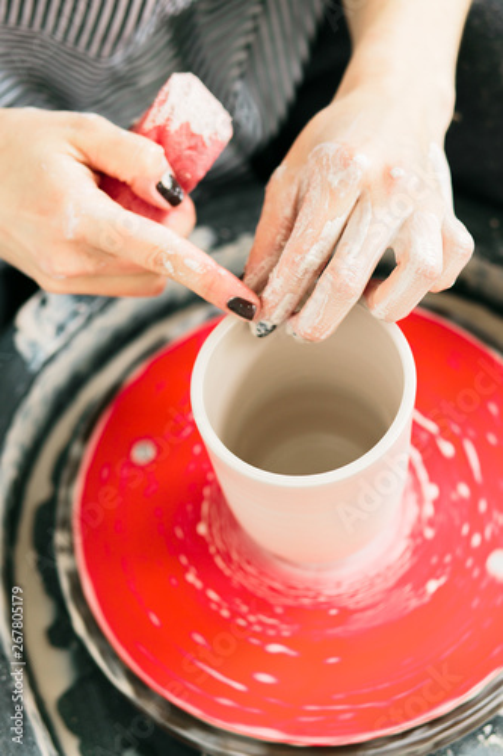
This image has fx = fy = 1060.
Find which of the rim of clay cup and the pink sponge lies farther from the camera.
The pink sponge
How far is the spot at (248, 207) from me, looking through this camera?
About 60.2 cm
Find the depth of the spot at (336, 133).
About 48.3 cm
What's the range from the camera to the spot at (443, 0)?
About 54.1 cm
Report the depth value at the spot at (136, 6).
About 53.7 cm
how far apart the spot at (443, 0) and the pink sponge @ (178, 138)
About 16.8 cm
